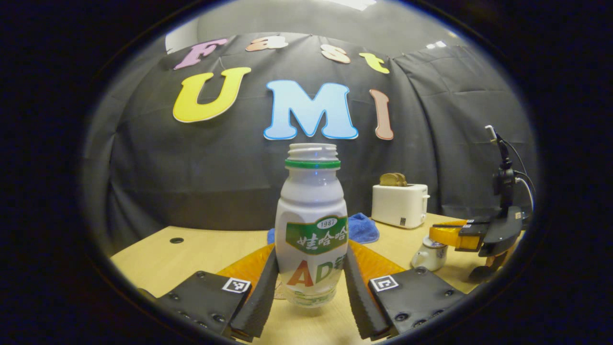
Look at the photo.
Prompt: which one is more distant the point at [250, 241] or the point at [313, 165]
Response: point at [250, 241]

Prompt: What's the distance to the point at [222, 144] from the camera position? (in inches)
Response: 18.2

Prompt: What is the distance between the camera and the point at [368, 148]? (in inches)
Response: 22.7

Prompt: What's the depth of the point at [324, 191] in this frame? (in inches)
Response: 3.6

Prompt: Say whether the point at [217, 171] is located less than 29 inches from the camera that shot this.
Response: Yes

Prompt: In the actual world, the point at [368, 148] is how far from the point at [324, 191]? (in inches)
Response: 22.1

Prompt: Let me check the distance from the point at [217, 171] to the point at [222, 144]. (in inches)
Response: 4.2

